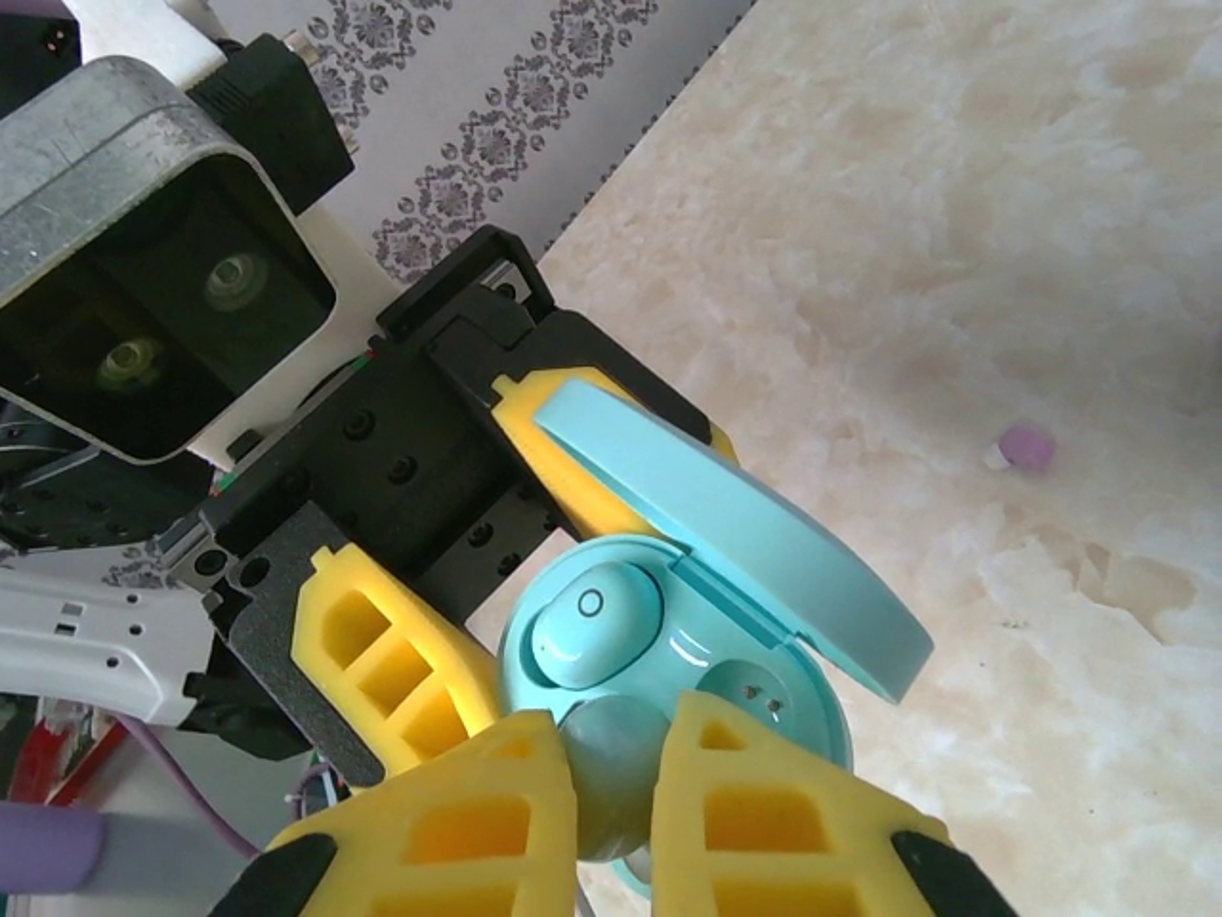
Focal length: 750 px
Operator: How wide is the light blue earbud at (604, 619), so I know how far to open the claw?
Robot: About 1.3cm
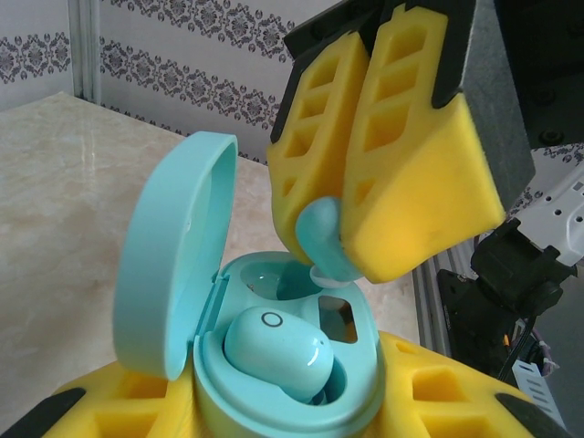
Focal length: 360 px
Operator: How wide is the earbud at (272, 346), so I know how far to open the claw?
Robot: About 1.4cm
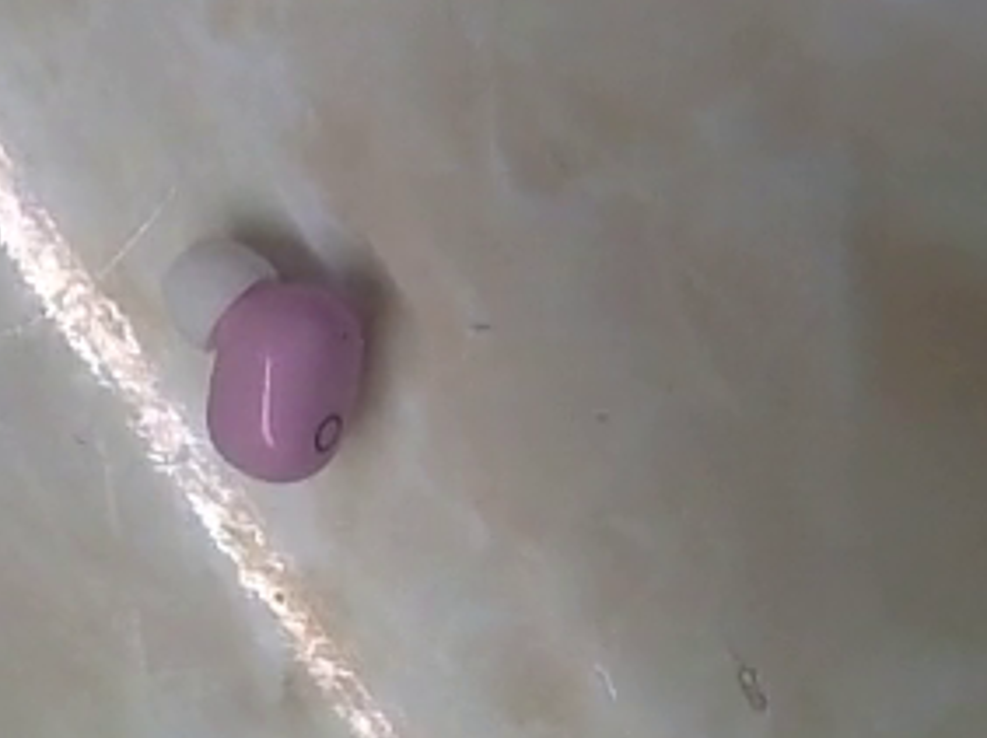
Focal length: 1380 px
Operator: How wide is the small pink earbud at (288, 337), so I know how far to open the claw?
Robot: About 1.7cm
